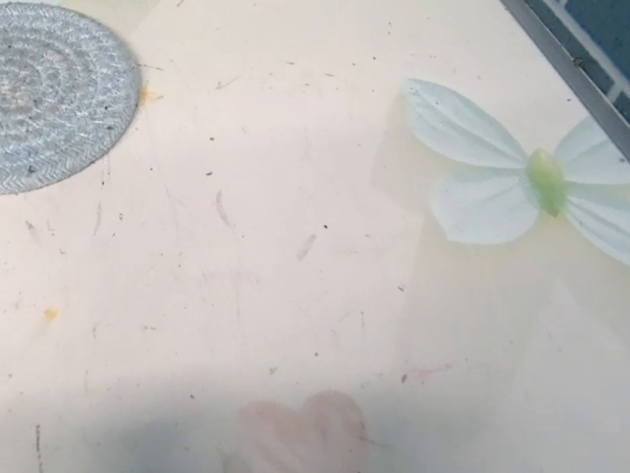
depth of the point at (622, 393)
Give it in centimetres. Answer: About 20.2 centimetres.
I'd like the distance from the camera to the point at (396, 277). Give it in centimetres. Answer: About 21.1 centimetres from the camera.
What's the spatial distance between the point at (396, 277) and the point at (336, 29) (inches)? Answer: Estimated: 5.2 inches.
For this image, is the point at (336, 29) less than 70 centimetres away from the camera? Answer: yes
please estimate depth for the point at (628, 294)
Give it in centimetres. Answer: 22.6 centimetres, roughly.
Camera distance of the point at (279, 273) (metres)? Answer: Roughly 0.202 metres from the viewpoint.
